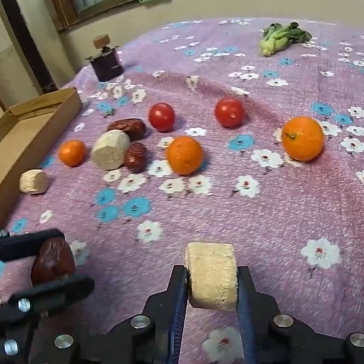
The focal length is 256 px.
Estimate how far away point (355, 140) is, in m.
0.205
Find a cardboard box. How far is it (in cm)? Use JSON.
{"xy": [8, 153], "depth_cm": 32.5}
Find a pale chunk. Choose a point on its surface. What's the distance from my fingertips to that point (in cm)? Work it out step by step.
Where the fingertips would meet: at (210, 277), depth ~ 12.9 cm
Pale chunk: at (211, 278), depth ~ 10.5 cm
Forward = object depth - fingertip depth = 10.5 - 12.9 = -2.4 cm
Right of the fingertips ~ 0.0 cm
Down from the fingertips ~ -0.7 cm
Total distance = sqrt(forward**2 + right**2 + down**2) = sqrt((-2.4)**2 + 0.0**2 + (-0.7)**2) = 2.5 cm
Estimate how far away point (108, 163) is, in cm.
23.6
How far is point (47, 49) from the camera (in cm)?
135.3
